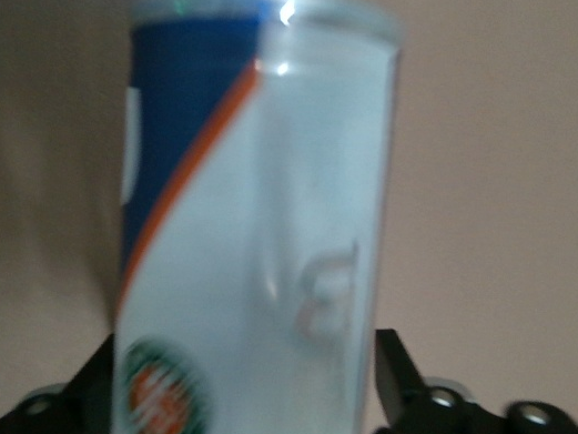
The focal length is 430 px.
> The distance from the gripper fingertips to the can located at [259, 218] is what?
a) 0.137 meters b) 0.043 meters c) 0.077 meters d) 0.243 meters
c)
